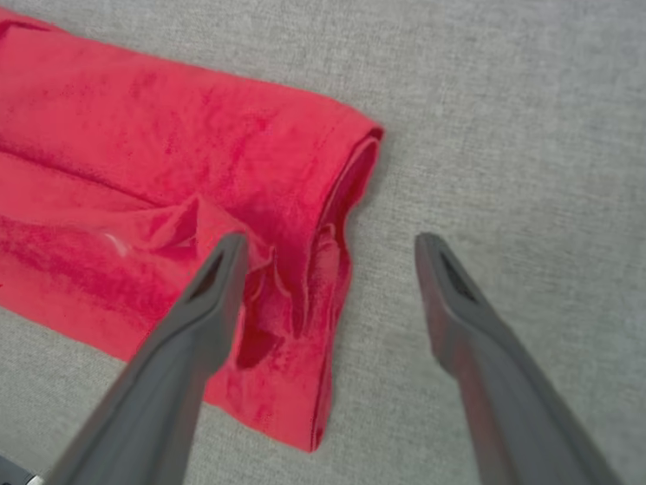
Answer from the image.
- Range to the garment at (59, 166) (centimeters)? Roughly is fine. Answer in JSON.
- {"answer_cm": 18}
- From where this photo was taken, how far away is point (190, 317) (centimeters)? Roughly is fine. Answer in JSON.
- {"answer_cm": 8}
- Point (268, 378) — depth (centimeters)? Roughly is fine. Answer in JSON.
- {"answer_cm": 16}
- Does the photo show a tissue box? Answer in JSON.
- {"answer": false}
